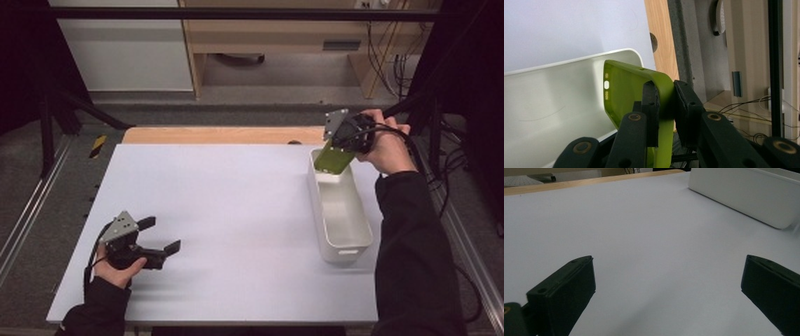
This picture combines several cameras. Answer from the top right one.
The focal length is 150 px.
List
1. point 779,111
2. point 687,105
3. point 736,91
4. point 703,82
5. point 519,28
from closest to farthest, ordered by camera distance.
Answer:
point 687,105, point 519,28, point 779,111, point 736,91, point 703,82

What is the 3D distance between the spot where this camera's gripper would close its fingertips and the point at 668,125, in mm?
27

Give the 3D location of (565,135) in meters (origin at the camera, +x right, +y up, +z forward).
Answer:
(-0.131, -0.079, 0.228)

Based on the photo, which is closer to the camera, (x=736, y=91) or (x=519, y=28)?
(x=519, y=28)

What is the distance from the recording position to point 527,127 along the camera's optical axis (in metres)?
0.205

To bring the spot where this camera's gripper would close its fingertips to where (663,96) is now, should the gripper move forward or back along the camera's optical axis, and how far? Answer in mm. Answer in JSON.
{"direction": "back", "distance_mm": 23}

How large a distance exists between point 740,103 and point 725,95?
0.501m

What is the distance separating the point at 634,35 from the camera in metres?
0.312

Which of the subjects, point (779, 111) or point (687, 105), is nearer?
point (687, 105)

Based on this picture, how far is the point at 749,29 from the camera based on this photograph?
1.095 meters

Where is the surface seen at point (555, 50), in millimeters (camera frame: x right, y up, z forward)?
(-142, 50, 224)

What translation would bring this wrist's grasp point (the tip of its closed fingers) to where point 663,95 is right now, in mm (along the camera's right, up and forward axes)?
(-2, 0, -23)

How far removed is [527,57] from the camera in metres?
0.203

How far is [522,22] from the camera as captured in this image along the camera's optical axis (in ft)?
0.652

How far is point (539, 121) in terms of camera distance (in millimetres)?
213

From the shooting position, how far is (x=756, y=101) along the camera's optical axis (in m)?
1.159

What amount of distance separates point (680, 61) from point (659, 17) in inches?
40.83

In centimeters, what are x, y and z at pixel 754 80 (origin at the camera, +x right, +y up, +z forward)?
(78.6, 2.2, 115.5)

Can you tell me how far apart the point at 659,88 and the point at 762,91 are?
4.364 feet

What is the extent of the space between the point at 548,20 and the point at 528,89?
0.102 metres

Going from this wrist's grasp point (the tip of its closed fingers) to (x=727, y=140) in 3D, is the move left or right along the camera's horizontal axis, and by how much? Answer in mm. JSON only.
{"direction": "right", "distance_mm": 18}

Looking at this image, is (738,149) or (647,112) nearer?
(738,149)

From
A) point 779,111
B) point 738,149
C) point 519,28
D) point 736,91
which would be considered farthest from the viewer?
point 736,91

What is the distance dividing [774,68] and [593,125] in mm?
890

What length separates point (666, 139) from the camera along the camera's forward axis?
3.71 inches

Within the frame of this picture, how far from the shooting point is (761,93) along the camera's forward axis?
44.93 inches

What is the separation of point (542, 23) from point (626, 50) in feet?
0.428
